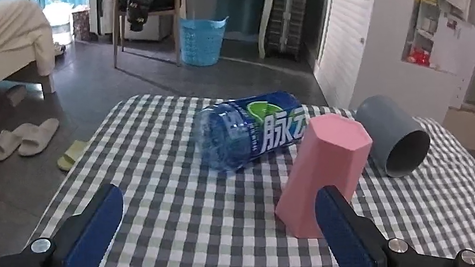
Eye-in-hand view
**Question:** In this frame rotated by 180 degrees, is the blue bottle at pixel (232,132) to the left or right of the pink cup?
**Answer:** Right.

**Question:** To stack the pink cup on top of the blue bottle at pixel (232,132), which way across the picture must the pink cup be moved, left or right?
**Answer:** Left.

